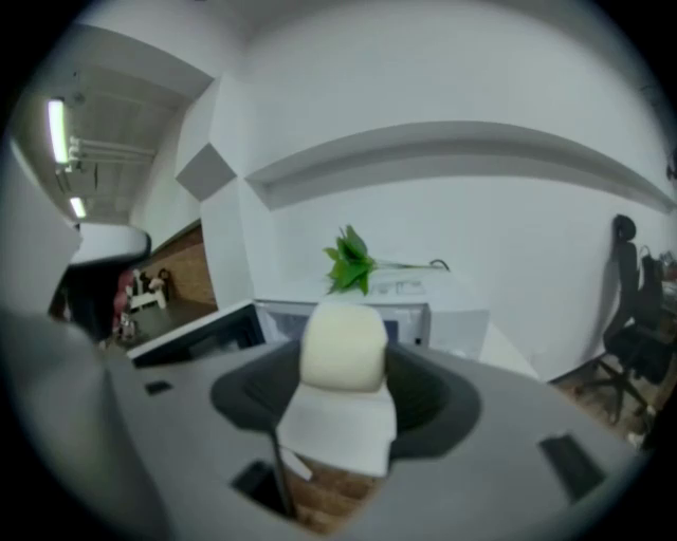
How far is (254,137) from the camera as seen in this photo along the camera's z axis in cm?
58.3

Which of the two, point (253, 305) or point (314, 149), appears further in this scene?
point (314, 149)

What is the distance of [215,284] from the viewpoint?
81.2 cm

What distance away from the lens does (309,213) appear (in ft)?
2.45

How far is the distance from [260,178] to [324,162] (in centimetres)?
32.9

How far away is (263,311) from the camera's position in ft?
1.08

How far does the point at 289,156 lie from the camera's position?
556 millimetres

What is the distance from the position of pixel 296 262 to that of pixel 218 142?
0.69 metres

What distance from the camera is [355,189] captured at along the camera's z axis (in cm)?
65.5

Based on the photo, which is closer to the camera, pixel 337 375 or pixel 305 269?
pixel 337 375

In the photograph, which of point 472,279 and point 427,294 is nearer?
point 427,294

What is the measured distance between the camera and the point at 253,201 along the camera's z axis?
708mm

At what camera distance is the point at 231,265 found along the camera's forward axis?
72.3 centimetres

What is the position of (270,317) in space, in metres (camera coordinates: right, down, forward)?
(-0.165, 0.119, 0.344)

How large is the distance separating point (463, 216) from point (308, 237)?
0.70 m

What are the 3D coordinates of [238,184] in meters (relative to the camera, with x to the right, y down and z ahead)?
(-0.479, -0.385, 0.622)

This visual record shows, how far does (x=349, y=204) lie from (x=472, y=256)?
56.6cm
